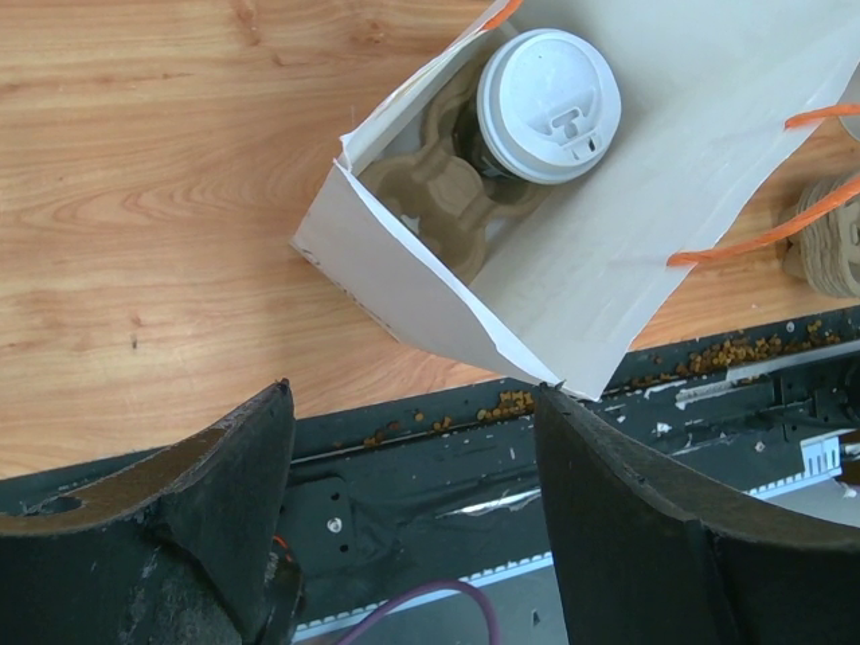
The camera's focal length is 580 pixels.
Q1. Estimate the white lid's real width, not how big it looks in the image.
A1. Approximately 3.4 in

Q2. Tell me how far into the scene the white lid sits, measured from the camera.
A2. Approximately 13.2 in

